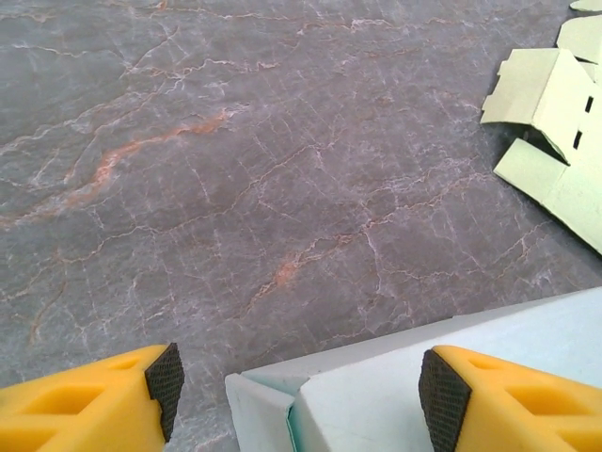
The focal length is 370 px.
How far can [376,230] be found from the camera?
0.244m

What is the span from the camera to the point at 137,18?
0.749 ft

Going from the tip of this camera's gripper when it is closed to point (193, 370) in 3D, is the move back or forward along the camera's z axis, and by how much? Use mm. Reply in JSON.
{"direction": "forward", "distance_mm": 91}

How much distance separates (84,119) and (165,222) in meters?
0.072

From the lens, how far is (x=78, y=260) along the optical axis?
0.181 metres

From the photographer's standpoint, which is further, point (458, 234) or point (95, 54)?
point (458, 234)

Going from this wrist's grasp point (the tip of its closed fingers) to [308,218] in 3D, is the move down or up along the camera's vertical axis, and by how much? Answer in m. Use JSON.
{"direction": "up", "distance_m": 0.040}

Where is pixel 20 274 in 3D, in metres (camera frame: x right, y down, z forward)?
(-0.129, 0.022, 0.171)

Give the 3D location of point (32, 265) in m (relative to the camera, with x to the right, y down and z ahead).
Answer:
(-0.125, 0.018, 0.174)

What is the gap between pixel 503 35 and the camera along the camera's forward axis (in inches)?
14.05

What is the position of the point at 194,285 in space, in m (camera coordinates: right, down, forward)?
(-0.054, 0.031, 0.196)

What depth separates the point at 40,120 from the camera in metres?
0.193

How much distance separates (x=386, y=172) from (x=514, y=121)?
12.0 centimetres

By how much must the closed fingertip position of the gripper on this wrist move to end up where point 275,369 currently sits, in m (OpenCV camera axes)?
(-0.011, 0.030, 0.074)

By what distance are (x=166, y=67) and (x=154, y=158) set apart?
0.062 meters

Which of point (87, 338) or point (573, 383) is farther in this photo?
point (87, 338)

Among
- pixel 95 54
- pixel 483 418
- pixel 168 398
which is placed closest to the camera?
pixel 483 418

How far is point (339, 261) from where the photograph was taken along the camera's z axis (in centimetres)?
22.9

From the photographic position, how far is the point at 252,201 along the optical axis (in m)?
0.221

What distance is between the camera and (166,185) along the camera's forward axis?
0.206 metres

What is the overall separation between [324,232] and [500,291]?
142 millimetres

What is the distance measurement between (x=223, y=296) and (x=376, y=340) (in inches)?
3.69

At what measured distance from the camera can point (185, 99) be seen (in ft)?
0.735

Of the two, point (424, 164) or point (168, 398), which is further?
point (424, 164)

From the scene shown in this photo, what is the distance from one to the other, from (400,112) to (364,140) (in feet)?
0.148

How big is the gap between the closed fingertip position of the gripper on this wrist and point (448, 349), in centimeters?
3.6

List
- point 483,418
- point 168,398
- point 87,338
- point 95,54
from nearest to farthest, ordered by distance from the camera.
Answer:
point 483,418, point 168,398, point 87,338, point 95,54
